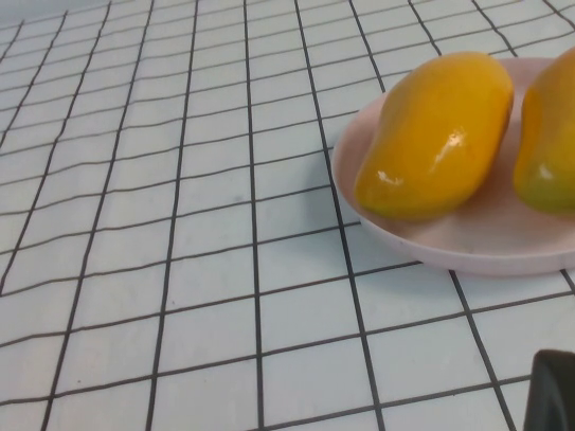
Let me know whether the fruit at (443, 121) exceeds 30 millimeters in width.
yes
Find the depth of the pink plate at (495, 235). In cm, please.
approx. 31.6 centimeters
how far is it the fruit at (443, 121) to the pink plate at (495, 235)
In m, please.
approx. 0.062 meters
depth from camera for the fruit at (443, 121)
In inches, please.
approx. 11.9 inches
